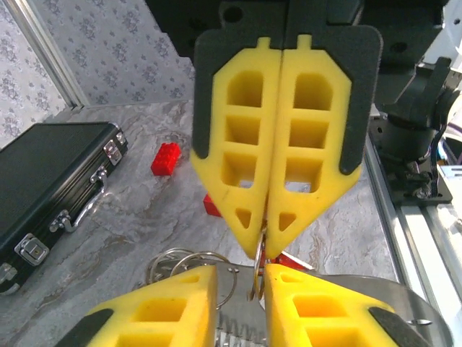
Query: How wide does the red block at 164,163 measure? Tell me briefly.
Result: Probably around 3.6cm.
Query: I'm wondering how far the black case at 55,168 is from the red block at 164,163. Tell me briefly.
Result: Approximately 16.2cm.
